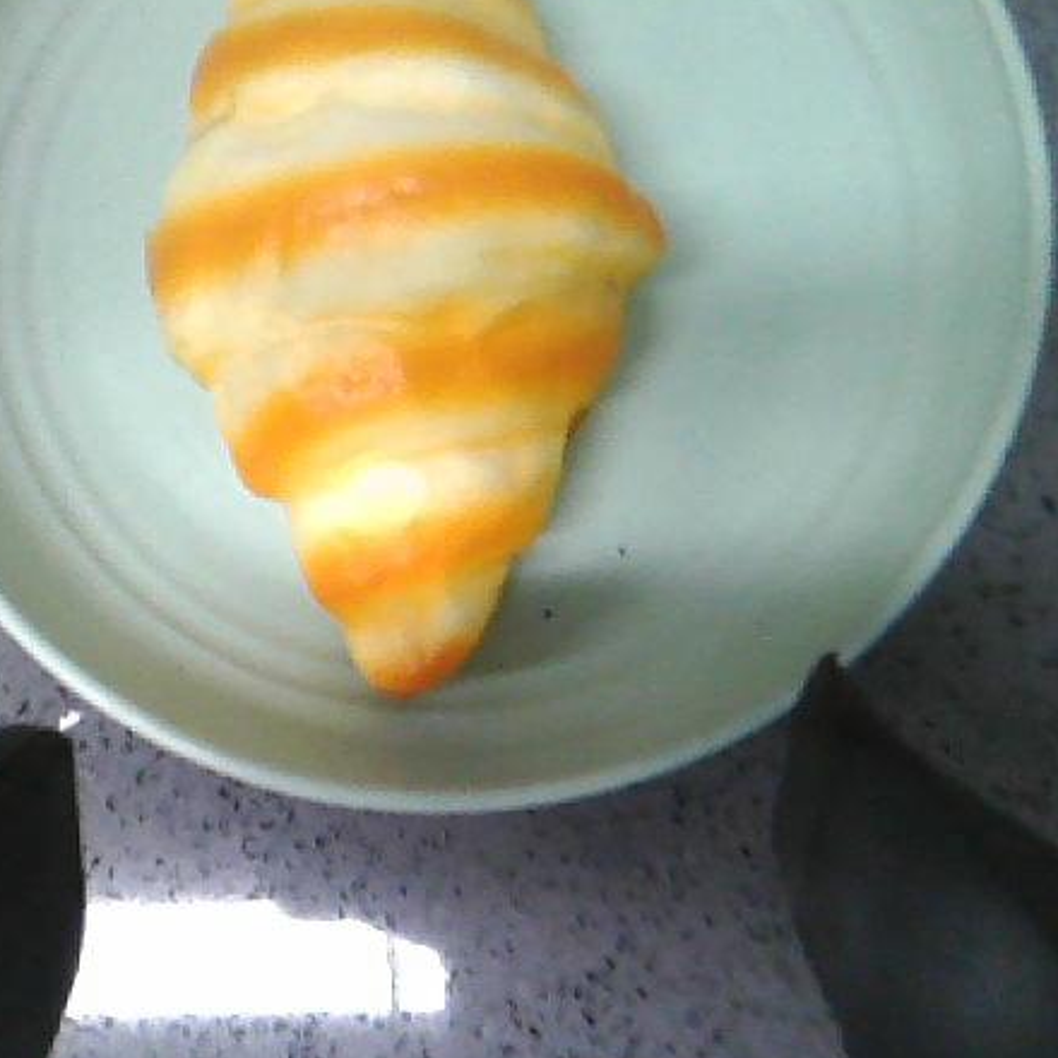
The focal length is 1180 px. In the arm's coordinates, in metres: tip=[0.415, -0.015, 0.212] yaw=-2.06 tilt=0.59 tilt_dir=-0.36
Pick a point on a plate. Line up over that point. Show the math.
Plate: pixel (816, 97)
Where the gripper would land: (465, 783)
Gap right in the image ~ 0.067 m
Gap up in the image ~ 0.119 m
Image right, in the arm's axes = (cos(yaw), sin(yaw)) = (cos(-2.06), sin(-2.06)) = (-0.470, -0.883)
Image up, in the arm's axes = (-sin(yaw), cos(yaw)) = (0.883, -0.470)
Move = gap right * image right + gap up * image up = 0.067 * (-0.470, -0.883) + 0.119 * (0.883, -0.470) = (0.074, -0.115) m
New position = tip + move = (0.415, -0.015) + (0.074, -0.115) = (0.489, -0.130) m
Length of the move = sqrt(0.074**2 + (-0.115)**2) = 0.137 m
Already lined up (within 0.02 m)? 0.137 >= 0.02, so no
